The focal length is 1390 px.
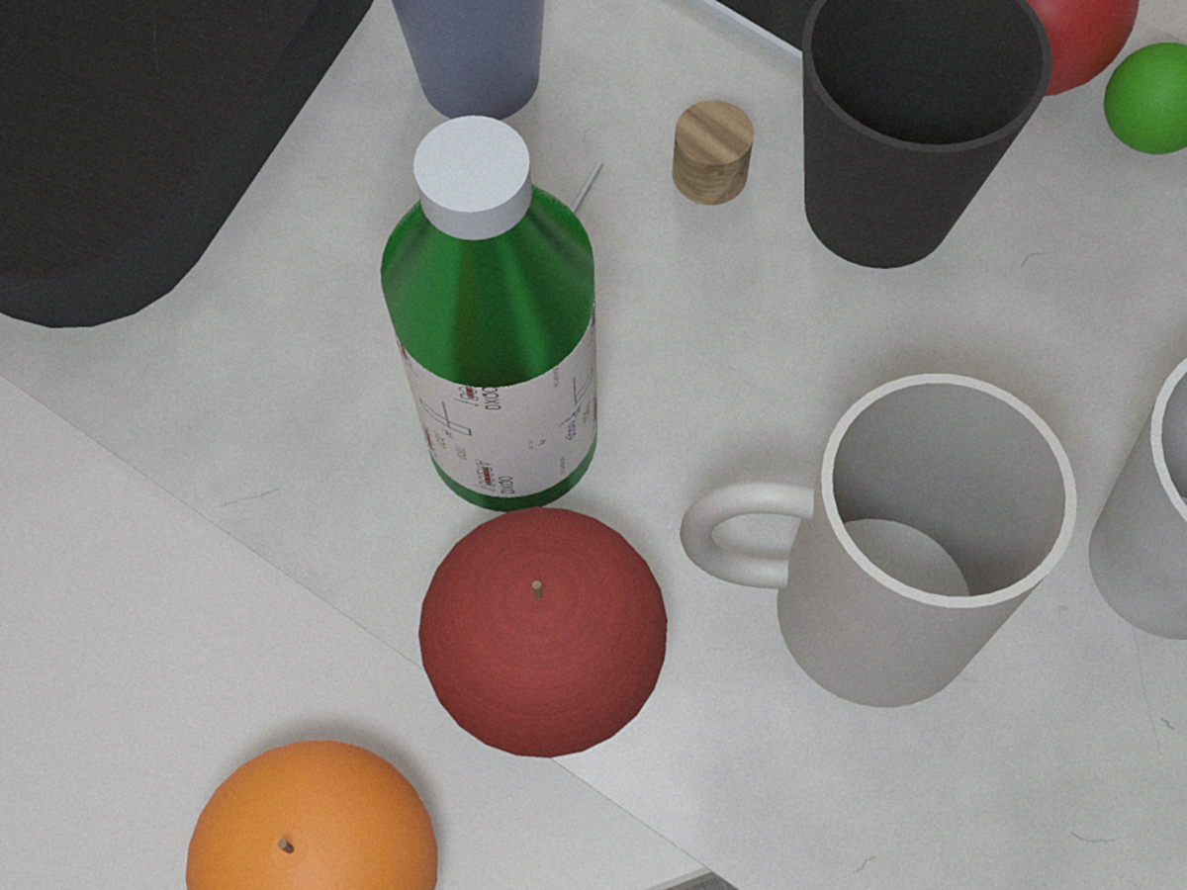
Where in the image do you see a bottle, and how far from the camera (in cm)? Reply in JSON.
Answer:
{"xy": [495, 319], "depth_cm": 38.6}

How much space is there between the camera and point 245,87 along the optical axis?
22.66 inches

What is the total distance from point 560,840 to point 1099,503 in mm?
225

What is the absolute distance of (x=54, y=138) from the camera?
1.857ft

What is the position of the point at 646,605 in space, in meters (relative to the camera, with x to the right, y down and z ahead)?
(0.016, 0.049, 0.424)

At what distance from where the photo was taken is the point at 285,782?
400 millimetres

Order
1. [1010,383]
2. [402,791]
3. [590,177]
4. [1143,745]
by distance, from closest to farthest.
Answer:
[402,791] < [1143,745] < [1010,383] < [590,177]

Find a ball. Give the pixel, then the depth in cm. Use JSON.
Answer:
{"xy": [1149, 99], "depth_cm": 52.8}

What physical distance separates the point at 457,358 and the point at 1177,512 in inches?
8.24

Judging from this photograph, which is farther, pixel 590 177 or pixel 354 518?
pixel 590 177

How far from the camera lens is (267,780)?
40.2cm

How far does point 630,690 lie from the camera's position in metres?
0.420

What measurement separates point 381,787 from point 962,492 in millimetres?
205

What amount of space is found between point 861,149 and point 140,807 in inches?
12.75

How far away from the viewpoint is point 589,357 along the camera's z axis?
43.4cm

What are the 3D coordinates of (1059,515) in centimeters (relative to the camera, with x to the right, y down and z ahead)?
(12.9, 2.0, 38.4)

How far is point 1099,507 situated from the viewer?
49.9 centimetres

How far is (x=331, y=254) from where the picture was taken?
0.546 metres
